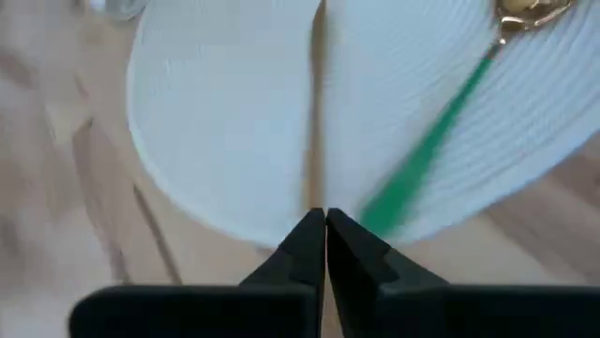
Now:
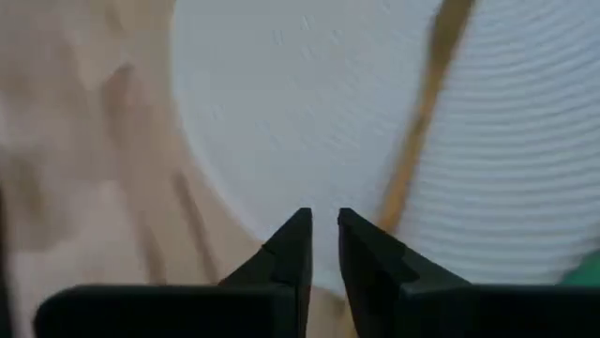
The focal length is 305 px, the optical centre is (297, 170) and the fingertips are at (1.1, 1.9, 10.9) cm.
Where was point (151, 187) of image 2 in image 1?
[115, 205]
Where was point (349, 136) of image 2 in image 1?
[265, 132]
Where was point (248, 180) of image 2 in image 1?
[190, 178]
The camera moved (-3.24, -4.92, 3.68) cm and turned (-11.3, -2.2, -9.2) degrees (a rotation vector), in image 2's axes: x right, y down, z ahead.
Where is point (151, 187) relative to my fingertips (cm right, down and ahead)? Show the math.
Match in image 1: (115, 205)
Lens distortion: small
Without the rotation = (115, 205) rotated by (11.3, 2.2, 9.2) degrees = (131, 117)
Parallax in y = 117 - 187 = -70 px
Pixels from centre = 117 - 170 = -53 px
Depth = (focal length * move down - pixels from centre * move ahead) / parallax = (305 * (-4.92) - (-53) * 3.68) / (-70) = (-1500.6 - (-195.04)) / (-70) = -1305.56 / (-70) = 18.7 cm
Right of the camera = (x - centre x) * depth / focal length = (151 - 297) * 18.7 / 305 = -9.0 cm
Down from the camera = (y - centre y) * depth / focal length = (187 - 170) * 18.7 / 305 = 1.0 cm
Offset = (right, down, depth) - fingertips = (-9.0, 1.0, 18.7) - (1.1, 1.9, 10.9) = (-10.1, -0.9, 7.8) cm
Would the fingertips close on that exact spot? no
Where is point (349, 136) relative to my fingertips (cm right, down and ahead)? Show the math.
Match in image 1: (265, 132)
Lens distortion: small
Without the rotation = (265, 132) rotated by (11.3, 2.2, 9.2) degrees = (287, 65)
Parallax in y = 65 - 136 = -71 px
Pixels from centre = 65 - 170 = -105 px
Depth = (focal length * move down - pixels from centre * move ahead) / parallax = (305 * (-4.92) - (-105) * 3.68) / (-71) = (-1500.6 - (-386.4)) / (-71) = -1114.2 / (-71) = 15.7 cm
Right of the camera = (x - centre x) * depth / focal length = (349 - 297) * 15.7 / 305 = 2.7 cm
Down from the camera = (y - centre y) * depth / focal length = (136 - 170) * 15.7 / 305 = -1.8 cm
Offset = (right, down, depth) - fingertips = (2.7, -1.8, 15.7) - (1.1, 1.9, 10.9) = (1.6, -3.7, 4.8) cm
Would the fingertips close on that exact spot? no
